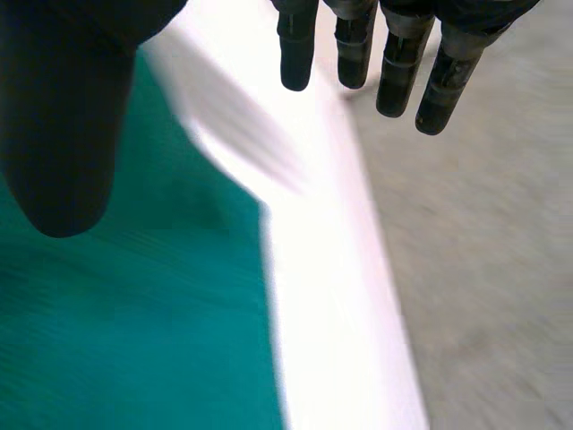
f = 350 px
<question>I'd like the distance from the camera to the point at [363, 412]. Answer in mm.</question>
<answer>Approx. 379 mm.</answer>
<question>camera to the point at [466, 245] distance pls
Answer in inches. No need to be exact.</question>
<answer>Approx. 24 in.</answer>
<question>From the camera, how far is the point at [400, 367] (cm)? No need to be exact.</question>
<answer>Approx. 53 cm.</answer>
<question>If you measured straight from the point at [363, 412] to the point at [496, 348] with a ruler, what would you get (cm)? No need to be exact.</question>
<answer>Approx. 28 cm.</answer>
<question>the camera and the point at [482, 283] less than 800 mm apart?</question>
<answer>Yes.</answer>
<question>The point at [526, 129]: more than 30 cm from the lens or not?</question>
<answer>Yes.</answer>
